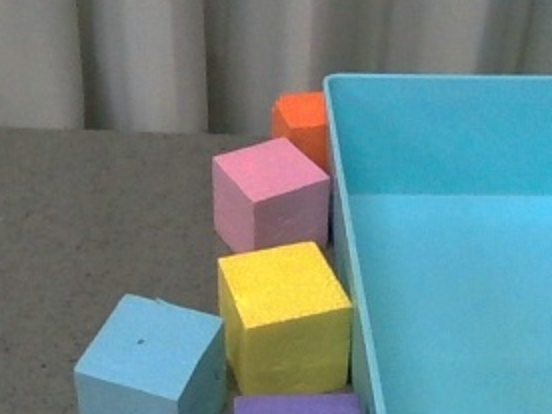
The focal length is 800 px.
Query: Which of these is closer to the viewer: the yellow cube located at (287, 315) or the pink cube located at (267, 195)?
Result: the yellow cube
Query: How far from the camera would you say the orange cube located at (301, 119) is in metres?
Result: 0.585 metres
